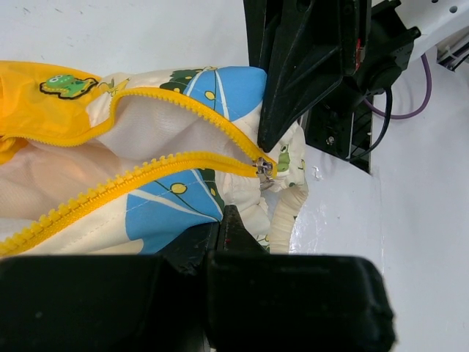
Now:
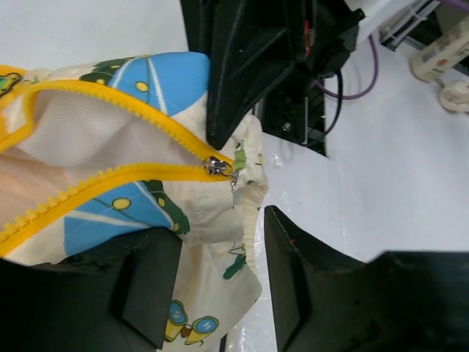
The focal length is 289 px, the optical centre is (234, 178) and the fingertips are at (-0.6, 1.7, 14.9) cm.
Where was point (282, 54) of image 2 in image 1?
[332, 69]
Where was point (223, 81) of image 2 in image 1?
[277, 93]
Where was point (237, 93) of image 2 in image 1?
[288, 104]
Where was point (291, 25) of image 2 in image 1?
[343, 43]
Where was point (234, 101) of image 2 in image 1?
[285, 111]
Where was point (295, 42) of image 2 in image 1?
[346, 59]
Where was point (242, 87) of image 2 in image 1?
[293, 98]
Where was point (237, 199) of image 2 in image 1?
[275, 203]
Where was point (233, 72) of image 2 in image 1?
[286, 85]
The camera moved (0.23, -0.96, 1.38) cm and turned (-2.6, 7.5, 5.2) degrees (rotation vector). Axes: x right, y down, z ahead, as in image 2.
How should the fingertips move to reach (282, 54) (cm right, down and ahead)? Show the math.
In image 1: (332, 69)
Lens distortion: small
Without the rotation = (332, 69) rotated by (2.6, -7.5, -5.2) degrees = (282, 51)
Parallax in y = 51 − 54 = -3 px, too small to triangulate
Estimated depth ≈ 17.2 cm
Right of the camera = (x − centre x) × depth ÷ focal length = (282 − 234) × 17.2 ÷ 289 = 2.9 cm
Down from the camera = (y − centre y) × depth ÷ focal length = (54 − 178) × 17.2 ÷ 289 = -7.4 cm
From the fingertips = (right, down, depth) − fingertips = (2.9, -7.4, 17.2) − (-0.6, 1.7, 14.9) = (3.5, -9.1, 2.3) cm
Is that point where the fingertips would close? no
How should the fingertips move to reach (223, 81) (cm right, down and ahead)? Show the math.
In image 1: (277, 93)
Lens distortion: small
Without the rotation = (277, 93) rotated by (2.6, -7.5, -5.2) degrees = (231, 78)
Parallax in x = 231 − 223 = 8 px, too small to triangulate
Estimated depth ≈ 13.5 cm
Right of the camera = (x − centre x) × depth ÷ focal length = (223 − 234) × 13.5 ÷ 289 = -0.5 cm
Down from the camera = (y − centre y) × depth ÷ focal length = (81 − 178) × 13.5 ÷ 289 = -4.5 cm
From the fingertips = (right, down, depth) − fingertips = (-0.5, -4.5, 13.5) − (-0.6, 1.7, 14.9) = (0.1, -6.2, -1.4) cm
Is that point where the fingertips would close? no
